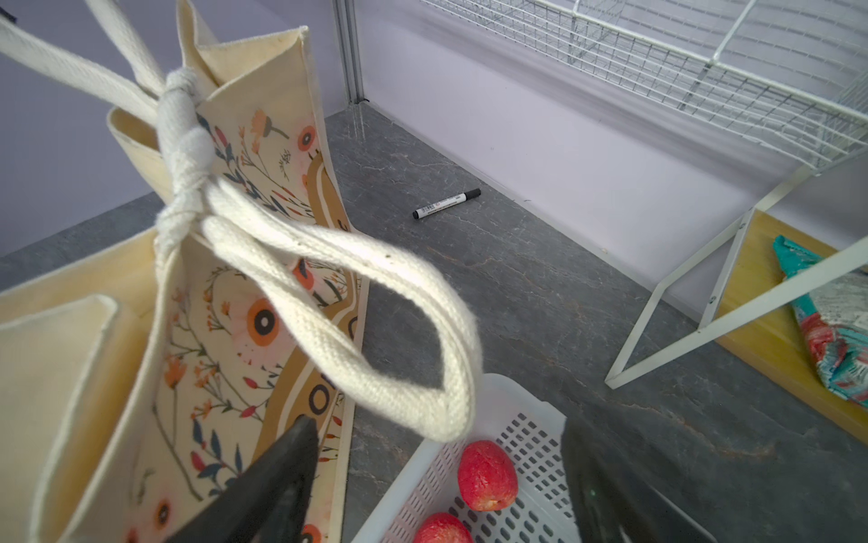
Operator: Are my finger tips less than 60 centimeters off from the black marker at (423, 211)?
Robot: Yes
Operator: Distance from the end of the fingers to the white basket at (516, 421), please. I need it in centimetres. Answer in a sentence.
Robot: Measured at the fingertips, my distance to the white basket at (516, 421) is 21.4 centimeters.
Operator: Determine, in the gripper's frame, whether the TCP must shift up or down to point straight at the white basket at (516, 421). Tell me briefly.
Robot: It's down in the gripper's frame.
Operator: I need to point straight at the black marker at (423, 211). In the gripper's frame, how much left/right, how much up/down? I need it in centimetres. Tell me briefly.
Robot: Go 2.0 centimeters left and 7.5 centimeters down.
